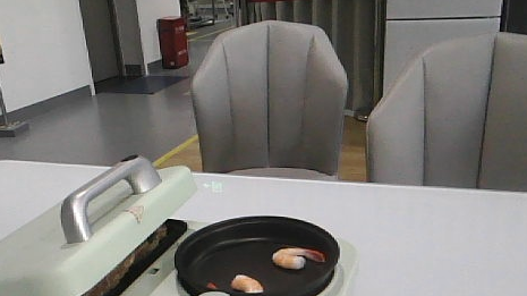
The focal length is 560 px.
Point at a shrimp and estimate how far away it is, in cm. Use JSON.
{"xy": [245, 284], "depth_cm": 52.0}
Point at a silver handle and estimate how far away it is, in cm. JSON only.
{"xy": [136, 170], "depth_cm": 55.8}
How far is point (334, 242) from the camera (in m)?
0.560
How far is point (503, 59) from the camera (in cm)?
121.9
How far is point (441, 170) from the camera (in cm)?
128.8
